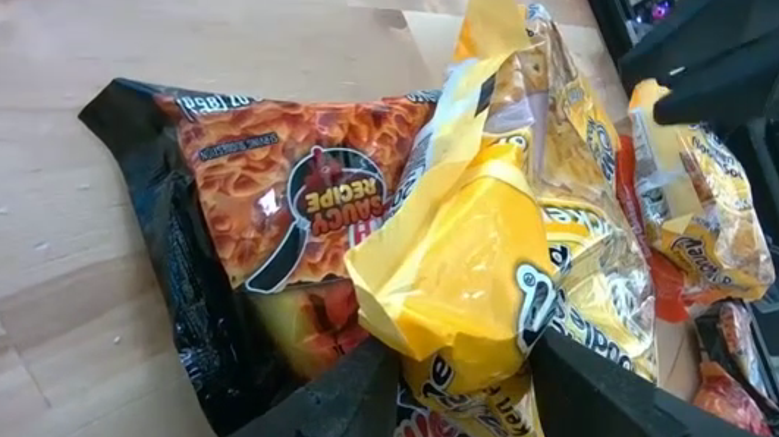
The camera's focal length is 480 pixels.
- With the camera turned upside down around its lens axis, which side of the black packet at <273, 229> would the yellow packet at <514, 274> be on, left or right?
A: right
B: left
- B
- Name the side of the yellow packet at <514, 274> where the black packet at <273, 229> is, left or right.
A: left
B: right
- A
